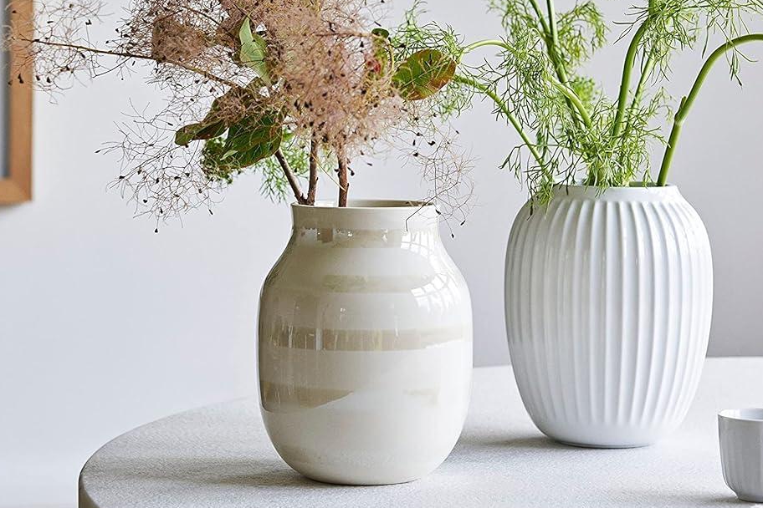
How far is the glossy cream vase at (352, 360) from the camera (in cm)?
103.0
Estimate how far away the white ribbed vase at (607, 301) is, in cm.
119.8
